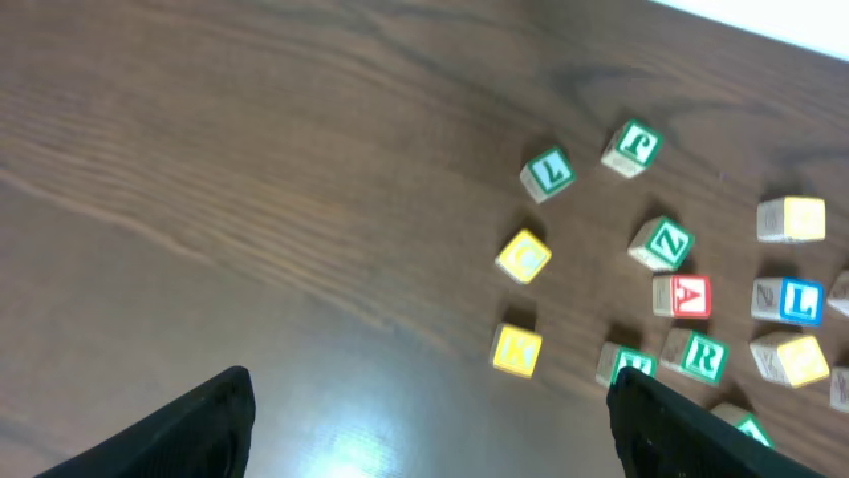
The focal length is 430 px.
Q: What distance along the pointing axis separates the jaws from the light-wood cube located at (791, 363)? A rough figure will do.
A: approximately 0.17 m
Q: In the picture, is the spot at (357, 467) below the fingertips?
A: yes
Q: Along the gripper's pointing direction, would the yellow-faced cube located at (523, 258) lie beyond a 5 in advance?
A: yes
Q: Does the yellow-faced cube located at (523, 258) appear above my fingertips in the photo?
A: yes
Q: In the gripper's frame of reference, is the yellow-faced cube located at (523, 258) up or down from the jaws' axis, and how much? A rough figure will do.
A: 0.08 m down
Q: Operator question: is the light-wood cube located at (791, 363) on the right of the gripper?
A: yes
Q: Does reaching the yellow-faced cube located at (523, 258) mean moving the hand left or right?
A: right
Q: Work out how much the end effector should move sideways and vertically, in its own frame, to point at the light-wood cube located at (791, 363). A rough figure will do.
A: 0.27 m right, 0.15 m down
